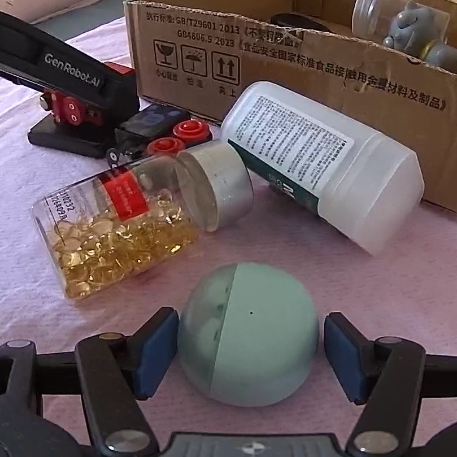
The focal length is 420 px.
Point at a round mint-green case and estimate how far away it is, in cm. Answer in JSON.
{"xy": [248, 338], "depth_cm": 11.8}
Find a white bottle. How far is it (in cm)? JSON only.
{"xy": [324, 162], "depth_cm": 16.2}
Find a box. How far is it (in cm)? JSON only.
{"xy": [324, 61], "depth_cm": 20.3}
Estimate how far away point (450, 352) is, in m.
0.159
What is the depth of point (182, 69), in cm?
25.9
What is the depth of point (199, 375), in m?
0.121
